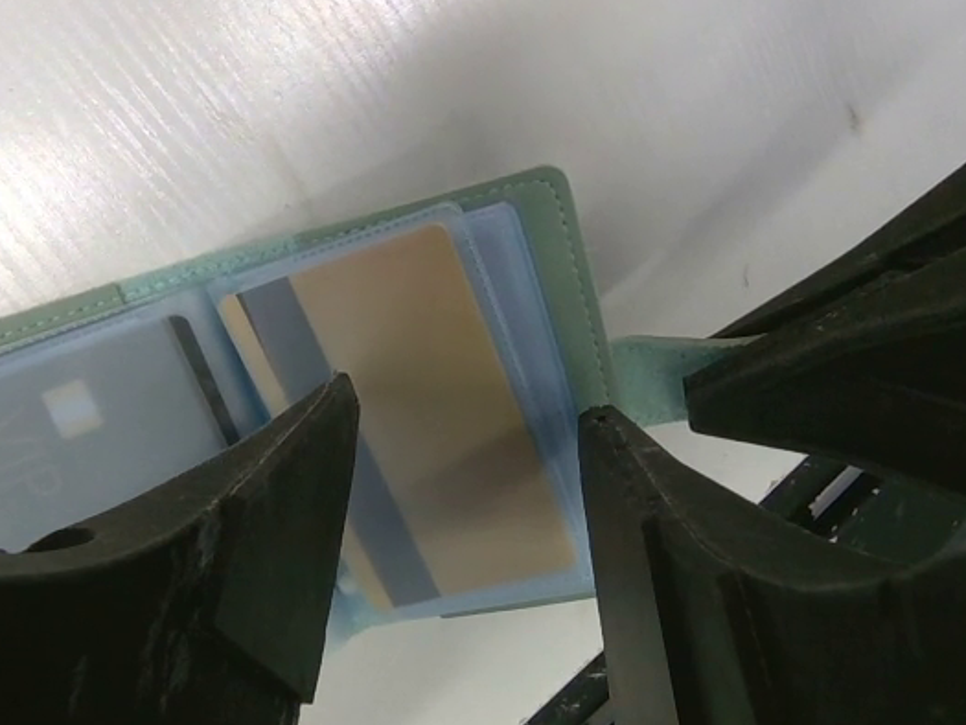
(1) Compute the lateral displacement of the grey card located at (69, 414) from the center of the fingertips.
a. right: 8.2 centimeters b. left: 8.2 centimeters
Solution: b
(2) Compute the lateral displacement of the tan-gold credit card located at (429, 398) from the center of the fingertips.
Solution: left: 0.8 centimeters
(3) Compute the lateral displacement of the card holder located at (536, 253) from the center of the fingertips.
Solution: right: 1.4 centimeters
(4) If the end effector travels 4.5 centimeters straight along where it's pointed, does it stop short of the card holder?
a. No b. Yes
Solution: a
